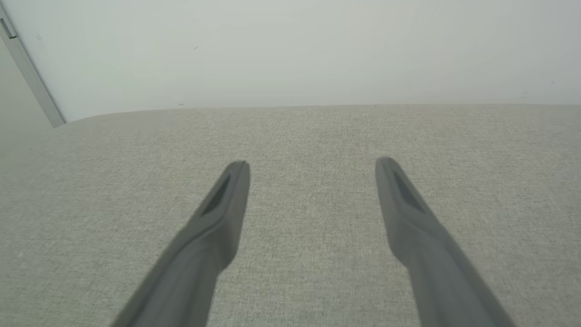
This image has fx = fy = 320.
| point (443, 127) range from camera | 0.33 m |
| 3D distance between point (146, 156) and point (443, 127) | 0.32 m |
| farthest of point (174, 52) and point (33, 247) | point (174, 52) |
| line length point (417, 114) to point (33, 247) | 0.38 m |
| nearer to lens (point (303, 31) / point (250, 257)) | point (250, 257) |
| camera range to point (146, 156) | 0.35 m |
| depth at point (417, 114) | 0.36 m |
